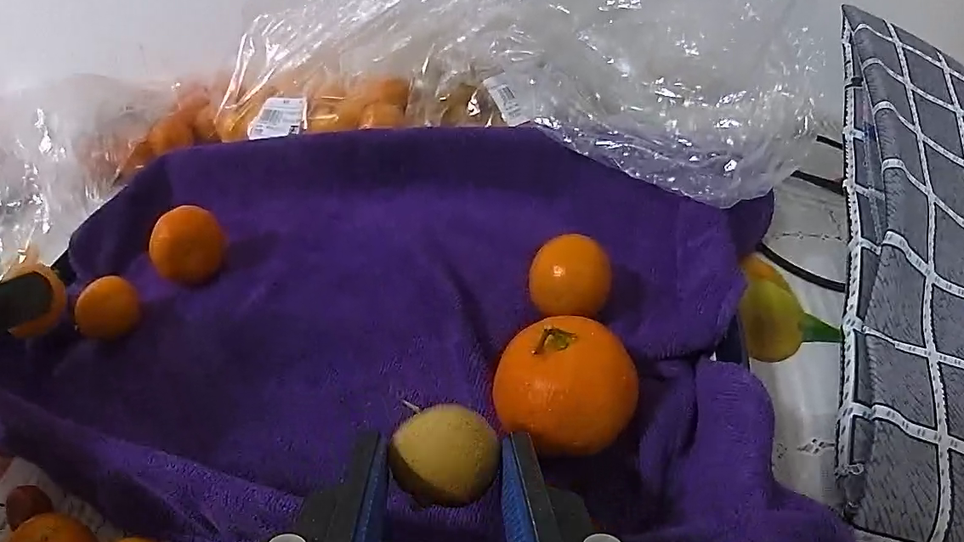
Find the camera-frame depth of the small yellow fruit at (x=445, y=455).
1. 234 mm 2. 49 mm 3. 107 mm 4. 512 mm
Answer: 3
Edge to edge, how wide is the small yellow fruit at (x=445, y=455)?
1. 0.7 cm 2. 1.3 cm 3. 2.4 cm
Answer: 3
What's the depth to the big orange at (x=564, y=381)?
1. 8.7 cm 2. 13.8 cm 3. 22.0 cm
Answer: 2
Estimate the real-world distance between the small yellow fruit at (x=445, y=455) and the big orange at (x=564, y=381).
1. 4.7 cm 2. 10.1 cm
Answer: 1
